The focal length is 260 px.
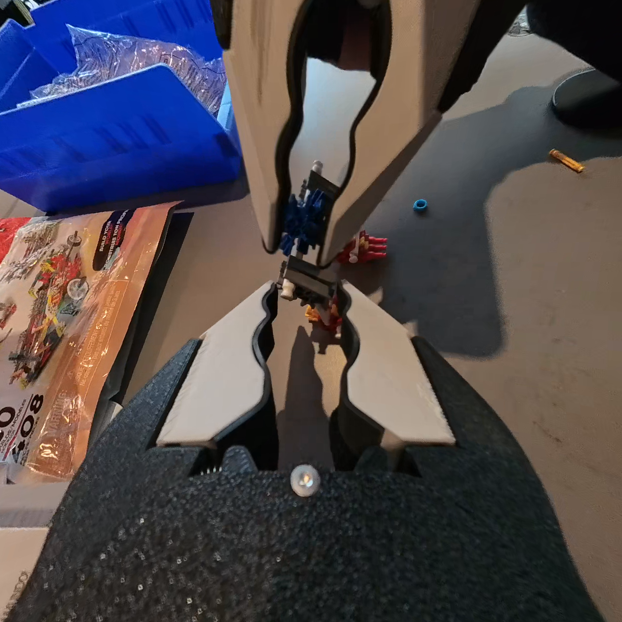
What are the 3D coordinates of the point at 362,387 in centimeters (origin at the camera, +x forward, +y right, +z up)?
(7.5, 1.5, -2.2)

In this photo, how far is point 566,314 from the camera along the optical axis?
158 millimetres

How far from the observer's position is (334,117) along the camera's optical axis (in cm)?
27.1

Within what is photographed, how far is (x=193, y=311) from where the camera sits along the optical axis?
0.727 ft

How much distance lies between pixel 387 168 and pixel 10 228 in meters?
0.475

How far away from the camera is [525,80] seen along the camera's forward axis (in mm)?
230

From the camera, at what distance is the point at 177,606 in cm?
3.7

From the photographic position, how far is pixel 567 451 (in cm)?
13.5

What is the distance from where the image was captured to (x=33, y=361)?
23.4 centimetres

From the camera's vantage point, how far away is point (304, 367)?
18.2 centimetres

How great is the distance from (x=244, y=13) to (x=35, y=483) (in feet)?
0.960

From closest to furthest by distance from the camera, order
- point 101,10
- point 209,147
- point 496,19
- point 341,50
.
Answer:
point 496,19 < point 341,50 < point 209,147 < point 101,10

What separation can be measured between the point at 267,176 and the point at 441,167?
187 mm

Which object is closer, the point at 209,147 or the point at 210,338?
the point at 210,338

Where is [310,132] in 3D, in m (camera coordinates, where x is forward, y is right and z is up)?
(0.270, 0.000, 0.183)

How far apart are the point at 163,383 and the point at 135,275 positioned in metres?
0.185

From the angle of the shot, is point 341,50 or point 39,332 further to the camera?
point 39,332
